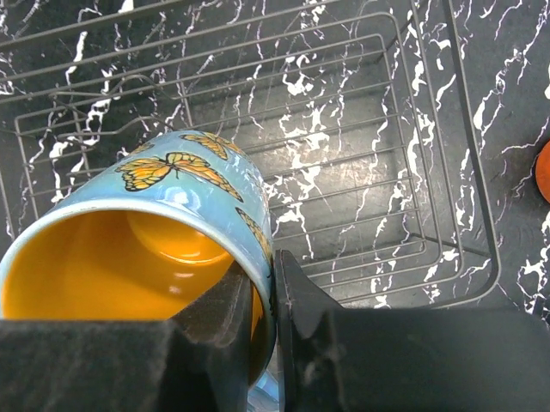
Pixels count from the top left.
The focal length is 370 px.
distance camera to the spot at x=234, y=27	14.3 in
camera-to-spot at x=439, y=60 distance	14.4 in
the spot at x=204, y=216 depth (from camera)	4.2 in
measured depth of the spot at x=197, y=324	3.0 in
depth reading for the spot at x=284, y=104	14.7 in
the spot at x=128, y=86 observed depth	14.8 in
